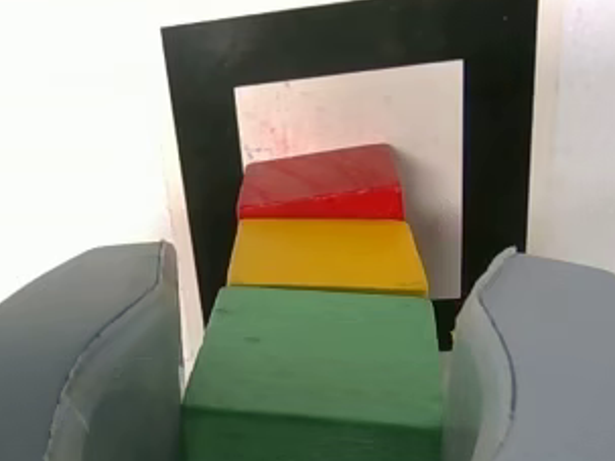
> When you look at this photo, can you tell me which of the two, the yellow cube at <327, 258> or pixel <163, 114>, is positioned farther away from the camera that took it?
pixel <163, 114>
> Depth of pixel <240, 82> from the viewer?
roughly 225 millimetres
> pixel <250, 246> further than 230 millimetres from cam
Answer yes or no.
no
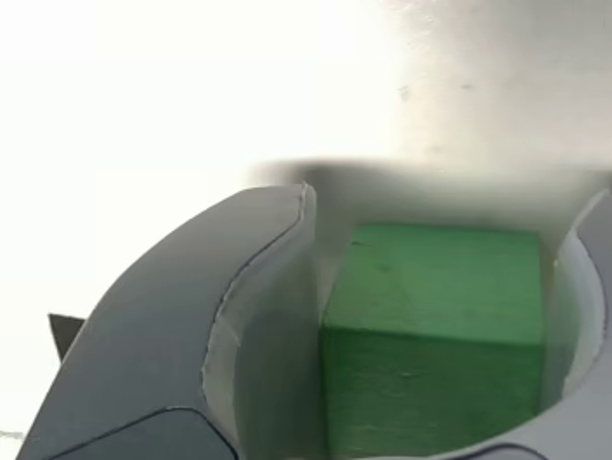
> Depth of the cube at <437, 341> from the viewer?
roughly 117 millimetres
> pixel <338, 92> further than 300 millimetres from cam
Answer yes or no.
no
